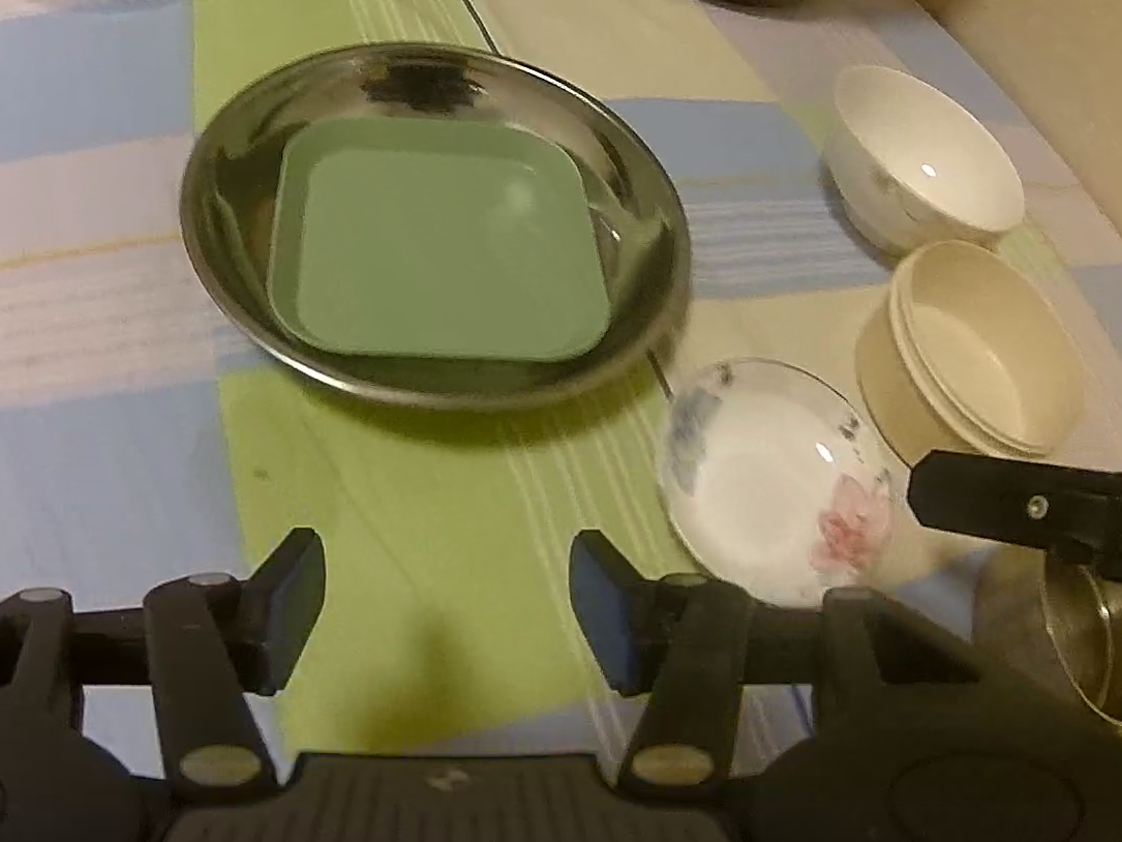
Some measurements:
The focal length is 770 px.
How wide is the green square plate, so I know how far to open the claw? Use centimeters. Just the number.
Answer:
14.1
Work out how far the white bowl at pixel (959, 189) is from the green square plate at pixel (418, 236). Use centimeters. Just the number.
Answer:
30.5
Estimate the distance between the camera and the green square plate. Use centimeters. Just the number.
Answer:
33.4
